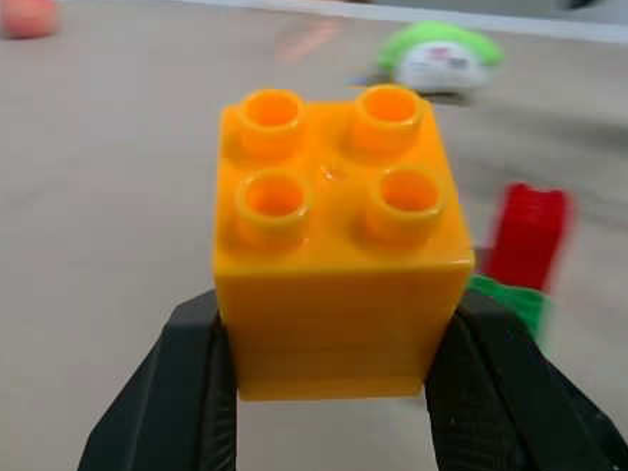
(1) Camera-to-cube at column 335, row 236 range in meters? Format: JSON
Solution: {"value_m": 0.074}
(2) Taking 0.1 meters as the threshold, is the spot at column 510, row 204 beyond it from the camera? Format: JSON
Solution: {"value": true}
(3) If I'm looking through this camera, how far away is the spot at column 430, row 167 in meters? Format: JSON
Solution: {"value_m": 0.081}
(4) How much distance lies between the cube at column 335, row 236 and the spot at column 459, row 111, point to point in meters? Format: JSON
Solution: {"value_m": 0.426}
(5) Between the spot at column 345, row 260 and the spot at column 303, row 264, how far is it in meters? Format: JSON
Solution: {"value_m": 0.005}
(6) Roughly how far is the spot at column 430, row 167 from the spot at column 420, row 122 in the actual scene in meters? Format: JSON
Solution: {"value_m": 0.007}
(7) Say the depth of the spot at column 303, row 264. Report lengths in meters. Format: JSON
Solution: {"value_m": 0.072}
